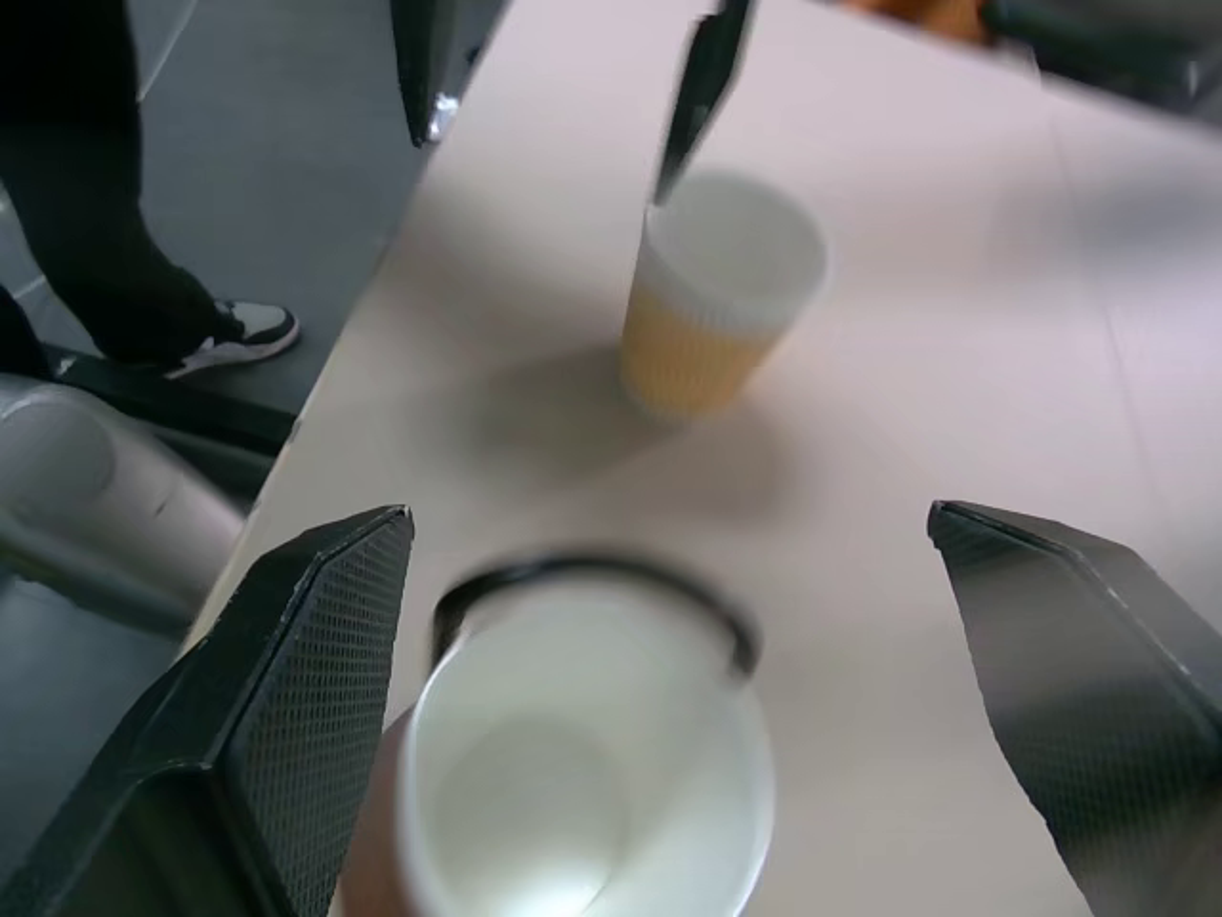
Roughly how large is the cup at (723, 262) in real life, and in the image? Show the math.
Real size ≈ 9.7 cm
Endpoints: (627, 389), (778, 191)
Size in the image = √((778 − 627)² + (389 − 191)²) = 249 px
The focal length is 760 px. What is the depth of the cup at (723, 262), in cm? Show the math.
Depth = focal length × real size / size in the image = 760 × 9.7 / 249 = 29.6 cm
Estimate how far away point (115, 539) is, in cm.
40.7
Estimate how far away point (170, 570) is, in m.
0.427
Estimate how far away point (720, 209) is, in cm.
28.2
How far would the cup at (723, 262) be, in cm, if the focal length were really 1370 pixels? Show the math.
Depth = focal length × real size / size in the image = 1370 × 9.7 / 249 = 53.4 cm
